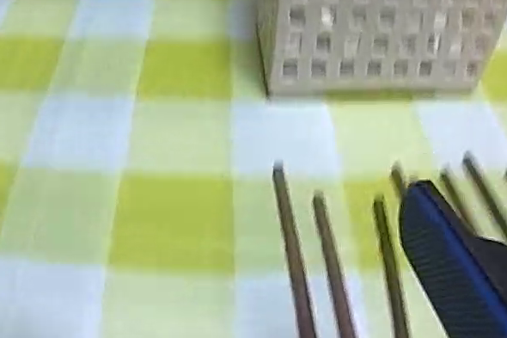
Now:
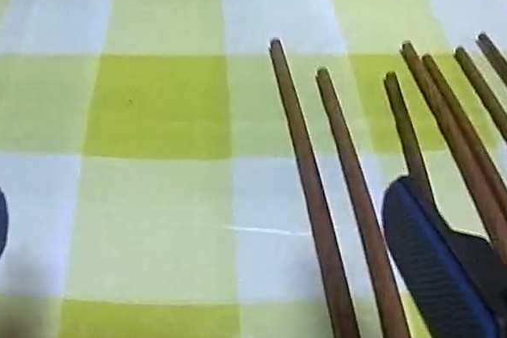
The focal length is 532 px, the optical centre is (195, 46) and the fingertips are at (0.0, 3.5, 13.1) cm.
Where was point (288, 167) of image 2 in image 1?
[283, 285]
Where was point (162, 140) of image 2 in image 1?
[175, 257]
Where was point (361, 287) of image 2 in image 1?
out of view
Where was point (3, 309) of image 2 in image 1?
out of view
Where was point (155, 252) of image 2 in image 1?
out of view
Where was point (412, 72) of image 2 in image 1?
[398, 194]
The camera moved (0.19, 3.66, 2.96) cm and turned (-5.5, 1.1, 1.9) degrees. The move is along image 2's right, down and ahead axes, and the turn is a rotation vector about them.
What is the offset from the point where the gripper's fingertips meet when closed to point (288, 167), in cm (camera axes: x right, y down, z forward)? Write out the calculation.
Same point in image 1: (283, 285)
Lens distortion: too large to triangulate
Estimated depth: about 19.4 cm
Right of the camera: about 3.5 cm
Down from the camera: about 4.6 cm
Offset = (right, down, depth) - fingertips = (3.5, 4.6, 19.4) - (0.0, 3.5, 13.1) = (3.5, 1.1, 6.3) cm
Between the fingers? no
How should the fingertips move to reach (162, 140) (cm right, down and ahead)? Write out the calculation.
Same point in image 1: (175, 257)
Lens distortion: too large to triangulate
Estimated depth: about 20.4 cm
Right of the camera = (x - centre x) * depth / focal length = (162 - 195) * 20.4 / 532 = -1.3 cm
Down from the camera = (y - centre y) * depth / focal length = (140 - 46) * 20.4 / 532 = 3.6 cm
Offset = (right, down, depth) - fingertips = (-1.3, 3.6, 20.4) - (0.0, 3.5, 13.1) = (-1.3, 0.1, 7.3) cm
Between the fingers? no
